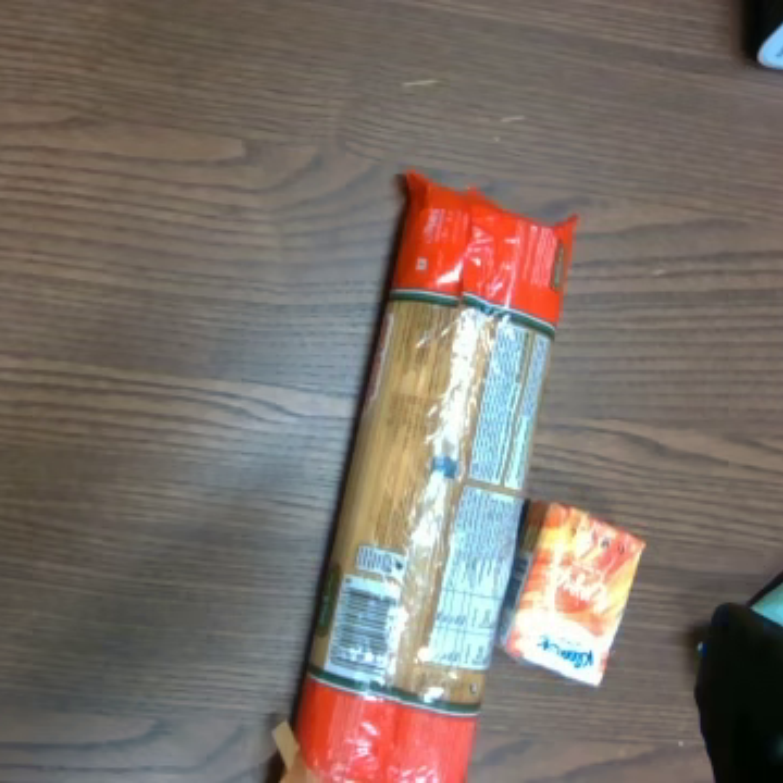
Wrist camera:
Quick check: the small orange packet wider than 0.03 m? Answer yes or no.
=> yes
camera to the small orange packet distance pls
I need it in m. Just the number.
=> 0.333
